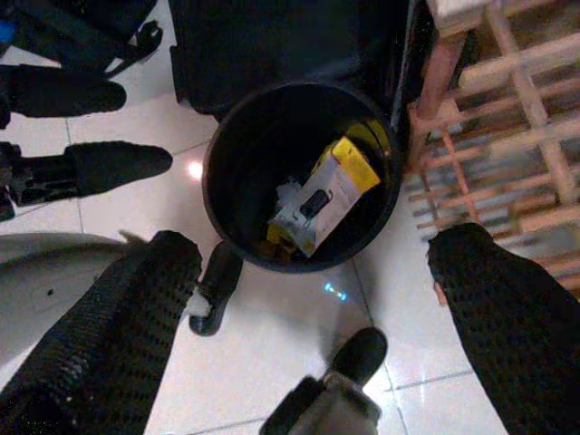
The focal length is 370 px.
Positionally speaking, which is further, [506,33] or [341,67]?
[341,67]

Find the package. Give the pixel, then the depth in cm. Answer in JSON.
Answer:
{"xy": [326, 191], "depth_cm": 58.2}

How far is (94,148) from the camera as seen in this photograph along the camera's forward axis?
184 mm

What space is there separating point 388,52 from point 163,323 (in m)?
0.46

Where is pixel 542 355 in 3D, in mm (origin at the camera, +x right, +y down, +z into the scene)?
(43, 25, 61)

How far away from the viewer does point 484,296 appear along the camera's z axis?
7.7 cm

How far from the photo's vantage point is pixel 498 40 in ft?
0.65

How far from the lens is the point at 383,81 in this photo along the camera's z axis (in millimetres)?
431

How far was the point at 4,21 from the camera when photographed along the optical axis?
709 mm

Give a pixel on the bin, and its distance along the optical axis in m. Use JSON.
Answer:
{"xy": [217, 150], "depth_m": 0.495}

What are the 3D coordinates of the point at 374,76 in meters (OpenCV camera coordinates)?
(0.109, -0.174, 0.464)

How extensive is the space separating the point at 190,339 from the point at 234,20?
56.8 cm

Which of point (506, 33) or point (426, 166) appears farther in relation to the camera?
point (426, 166)

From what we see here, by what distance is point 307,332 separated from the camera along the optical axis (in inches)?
25.65

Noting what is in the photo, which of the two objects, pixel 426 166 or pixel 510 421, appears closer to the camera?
pixel 510 421

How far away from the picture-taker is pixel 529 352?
0.06 metres

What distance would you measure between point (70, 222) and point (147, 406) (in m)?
0.89

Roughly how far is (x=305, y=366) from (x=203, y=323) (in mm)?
204

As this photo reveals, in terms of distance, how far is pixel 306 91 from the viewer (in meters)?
0.47
